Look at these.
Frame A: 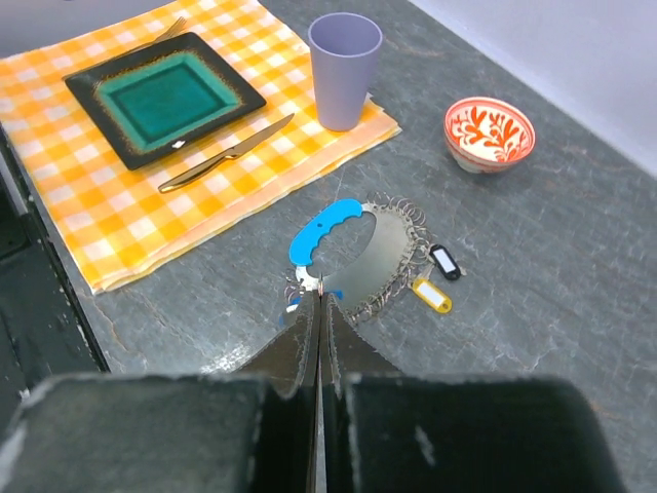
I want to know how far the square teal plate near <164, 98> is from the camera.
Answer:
22.1 inches.
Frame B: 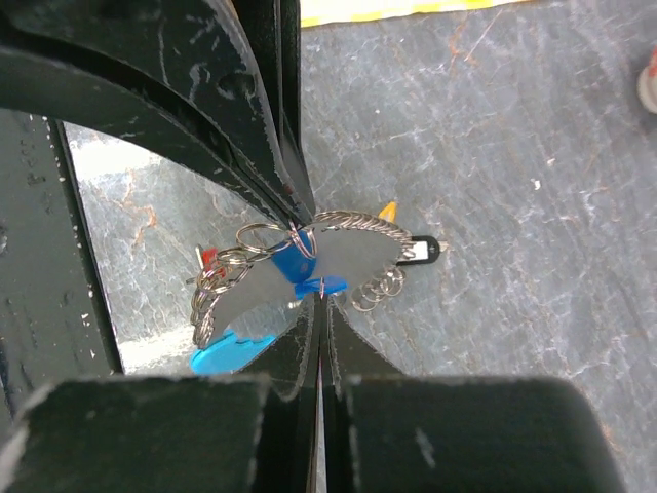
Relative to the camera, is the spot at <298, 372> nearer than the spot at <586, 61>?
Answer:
Yes.
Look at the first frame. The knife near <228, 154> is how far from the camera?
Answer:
20.9 inches.
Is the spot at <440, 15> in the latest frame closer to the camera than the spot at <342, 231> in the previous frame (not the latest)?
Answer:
Yes.
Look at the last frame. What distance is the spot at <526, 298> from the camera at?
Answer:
13.4 inches.
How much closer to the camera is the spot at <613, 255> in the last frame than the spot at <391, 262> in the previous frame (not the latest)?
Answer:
3.9 inches.
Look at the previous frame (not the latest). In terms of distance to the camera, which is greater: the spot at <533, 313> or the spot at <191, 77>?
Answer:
The spot at <191, 77>.
